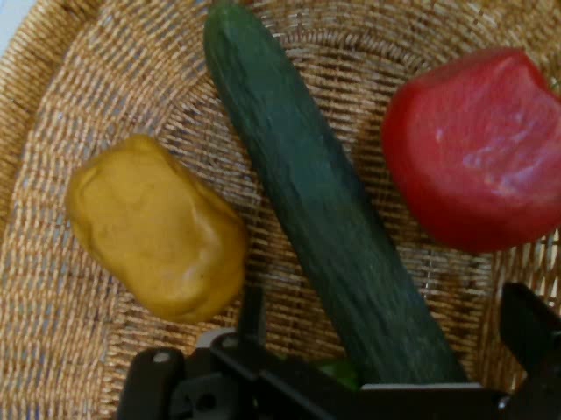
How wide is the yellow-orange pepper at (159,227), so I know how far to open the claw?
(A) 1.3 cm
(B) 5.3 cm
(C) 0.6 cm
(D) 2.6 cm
B
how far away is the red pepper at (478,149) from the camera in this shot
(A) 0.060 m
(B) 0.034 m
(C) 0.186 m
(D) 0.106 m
C
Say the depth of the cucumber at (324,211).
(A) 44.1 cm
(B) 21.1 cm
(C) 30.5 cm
B
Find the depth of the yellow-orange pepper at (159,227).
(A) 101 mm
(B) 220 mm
B
